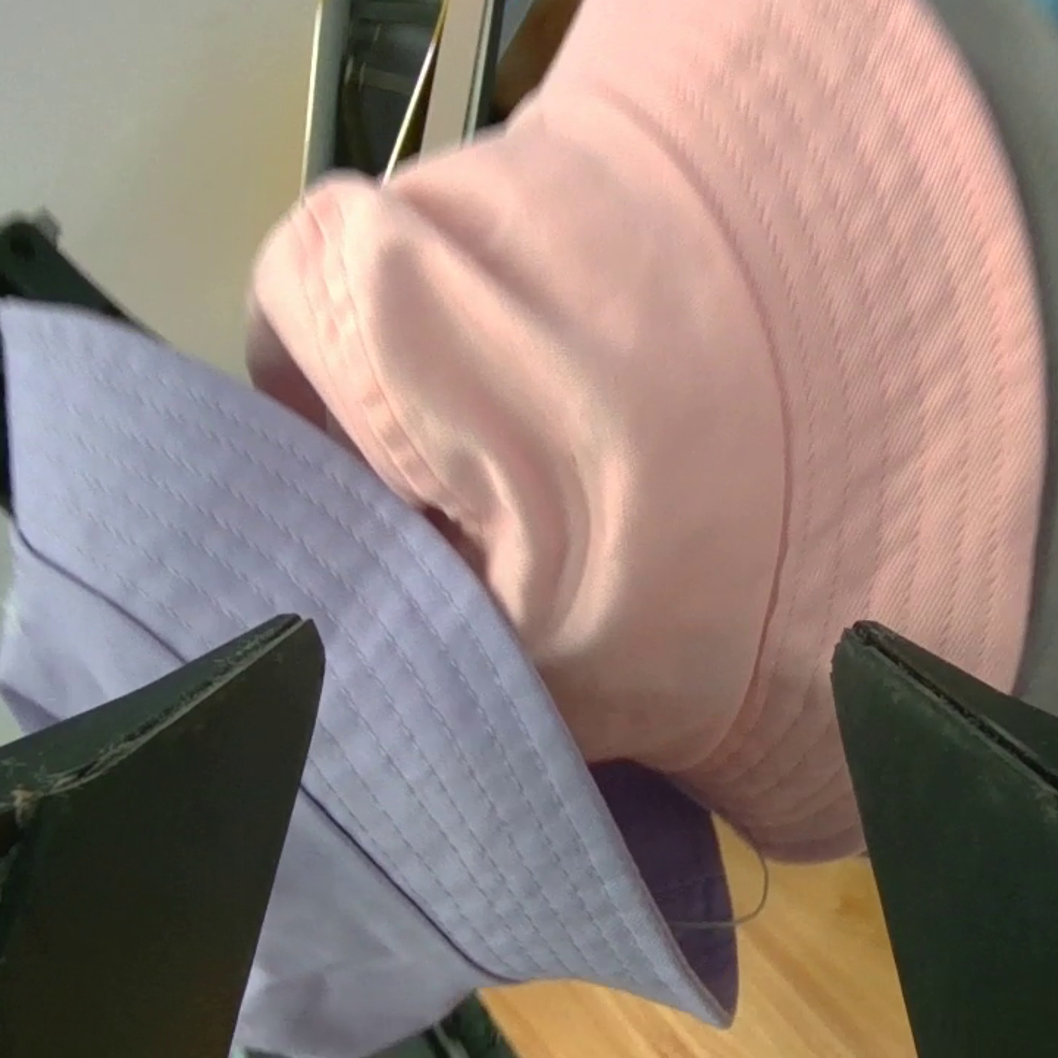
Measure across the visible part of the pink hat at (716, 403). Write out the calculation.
Actual size ≈ 12.6 cm
Opposite edges: (495, 597), (1003, 153)
Size in the image = √((1003 − 495)² + (597 − 153)²) = 675 px
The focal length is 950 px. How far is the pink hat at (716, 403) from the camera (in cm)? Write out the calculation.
Depth = focal length × actual size / size in the image = 950 × 12.6 / 675 = 17.7 cm
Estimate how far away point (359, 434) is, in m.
0.193
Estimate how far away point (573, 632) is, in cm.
19.1
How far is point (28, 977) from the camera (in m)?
0.074
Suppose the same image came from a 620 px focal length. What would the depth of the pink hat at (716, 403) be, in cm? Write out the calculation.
Depth = focal length × actual size / size in the image = 620 × 12.6 / 675 = 11.6 cm
